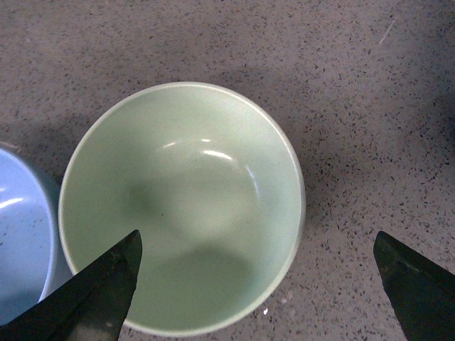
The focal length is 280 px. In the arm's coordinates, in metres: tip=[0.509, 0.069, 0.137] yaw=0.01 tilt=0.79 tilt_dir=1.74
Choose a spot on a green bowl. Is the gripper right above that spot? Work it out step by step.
Green bowl: pixel (187, 165)
Where the gripper would land: (260, 242)
Error right in the image ≈ -0.050 m
Error up in the image ≈ 0.052 m
Image right, in the arm's axes = (cos(yaw), sin(yaw)) = (cos(0.01), sin(0.01)) = (1.000, 0.010)
Image up, in the arm's axes = (-sin(yaw), cos(yaw)) = (-0.010, 1.000)
Move = error right × image right + error up × image up = -0.050 × (1.000, 0.010) + 0.052 × (-0.010, 1.000) = (-0.051, 0.051) m
Goal = tip + move = (0.509, 0.069) + (-0.051, 0.051) = (0.458, 0.120) m
Length of the move = √((-0.051)² + 0.051²) = 0.072 m
Lined up (within 0.02 m)? 0.072 ≥ 0.02, so no
